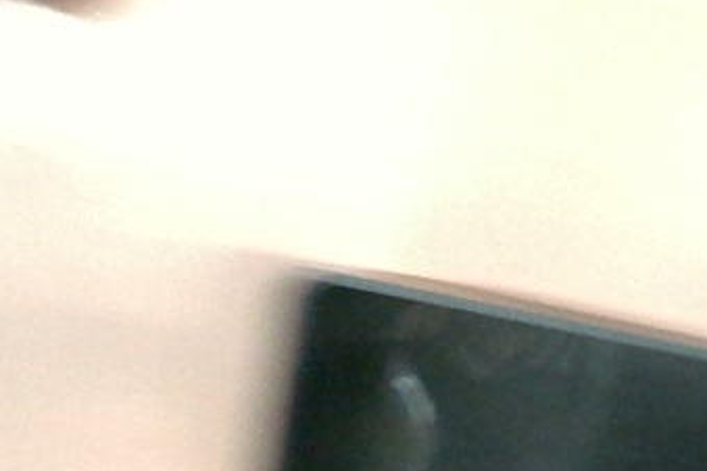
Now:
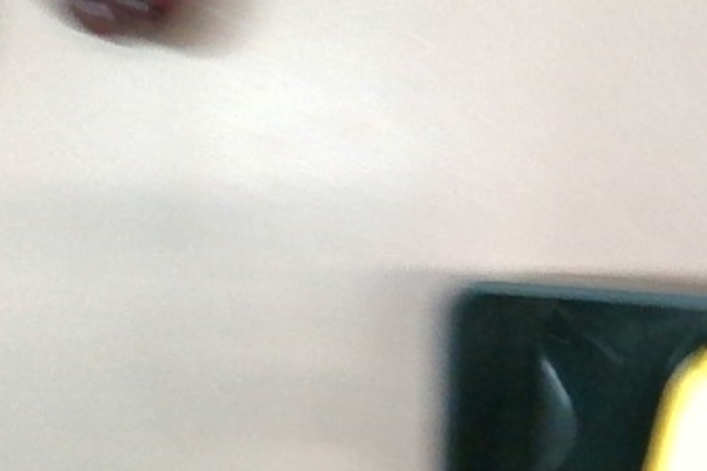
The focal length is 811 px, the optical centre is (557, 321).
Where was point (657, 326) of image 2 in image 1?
[495, 336]
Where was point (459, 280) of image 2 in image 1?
[310, 269]
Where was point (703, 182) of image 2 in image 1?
[548, 214]
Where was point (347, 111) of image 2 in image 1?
[225, 99]
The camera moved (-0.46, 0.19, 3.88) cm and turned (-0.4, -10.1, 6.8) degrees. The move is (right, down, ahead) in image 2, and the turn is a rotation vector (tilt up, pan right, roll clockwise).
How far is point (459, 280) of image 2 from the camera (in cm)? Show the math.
Match in image 1: (310, 269)
Lens distortion: small
Without the rotation = (310, 269) rotated by (0.4, 10.1, -6.8) degrees = (455, 286)
Parallax in y = 286 - 280 = 6 px, too small to triangulate
Estimated depth ≈ 37.1 cm
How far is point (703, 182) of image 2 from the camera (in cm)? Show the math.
Match in image 1: (548, 214)
Lens distortion: small
Without the rotation = (548, 214) rotated by (0.4, 10.1, -6.8) degrees = (679, 200)
Parallax in x = 679 - 703 = -24 px
Pixels from centre = 679 - 557 = 122 px
Depth = (focal length × move right - pixels from centre × move ahead) / parallax = (811 × (-0.46) - 122 × 3.88) / (-24) = (-373.06 - 473.36) / (-24) = -846.42 / (-24) = 35.3 cm
